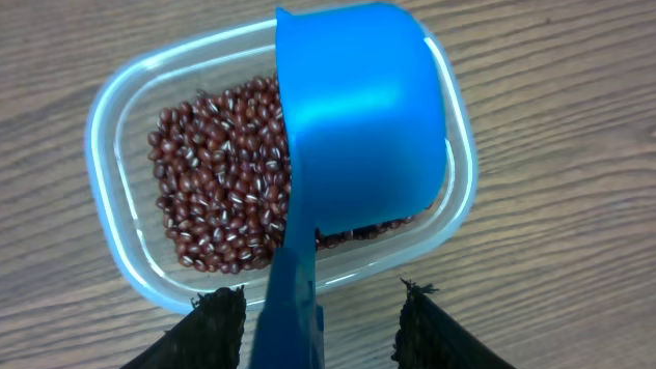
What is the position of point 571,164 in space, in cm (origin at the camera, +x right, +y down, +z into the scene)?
(16.6, -1.4, 22.8)

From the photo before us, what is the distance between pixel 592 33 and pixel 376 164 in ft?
0.758

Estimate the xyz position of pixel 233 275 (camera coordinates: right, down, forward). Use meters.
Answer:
(-0.046, 0.044, 0.161)

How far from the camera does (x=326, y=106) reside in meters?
0.099

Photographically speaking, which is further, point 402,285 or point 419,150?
point 402,285

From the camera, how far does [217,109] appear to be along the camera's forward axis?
0.550 ft

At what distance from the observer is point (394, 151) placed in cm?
10.7

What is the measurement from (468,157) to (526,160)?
0.108 meters

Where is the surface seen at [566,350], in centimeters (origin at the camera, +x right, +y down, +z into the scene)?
(15.9, 11.1, 22.4)

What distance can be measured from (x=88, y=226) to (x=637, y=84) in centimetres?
37.6

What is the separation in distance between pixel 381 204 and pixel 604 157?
0.679 feet

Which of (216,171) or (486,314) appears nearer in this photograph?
(216,171)

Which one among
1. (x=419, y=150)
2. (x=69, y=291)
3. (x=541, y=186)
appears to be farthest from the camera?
(x=541, y=186)

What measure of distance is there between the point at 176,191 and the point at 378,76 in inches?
4.45

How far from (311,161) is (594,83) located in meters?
0.236

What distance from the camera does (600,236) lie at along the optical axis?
0.228m

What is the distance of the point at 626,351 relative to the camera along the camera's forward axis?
227 mm

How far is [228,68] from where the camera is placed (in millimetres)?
155

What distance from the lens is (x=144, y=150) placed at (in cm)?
15.8

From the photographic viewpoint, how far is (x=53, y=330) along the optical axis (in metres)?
0.199

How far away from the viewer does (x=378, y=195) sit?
0.114m

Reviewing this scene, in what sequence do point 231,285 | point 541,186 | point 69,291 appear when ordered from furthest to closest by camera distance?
point 541,186
point 69,291
point 231,285

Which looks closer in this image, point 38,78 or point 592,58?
point 38,78
